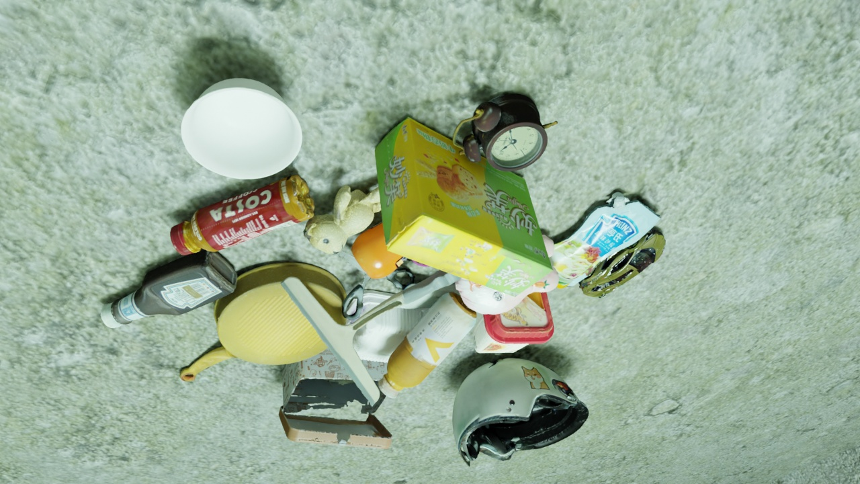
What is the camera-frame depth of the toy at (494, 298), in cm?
91.6
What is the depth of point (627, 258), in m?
0.977
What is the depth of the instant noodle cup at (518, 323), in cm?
100.5
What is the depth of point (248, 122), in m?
0.615
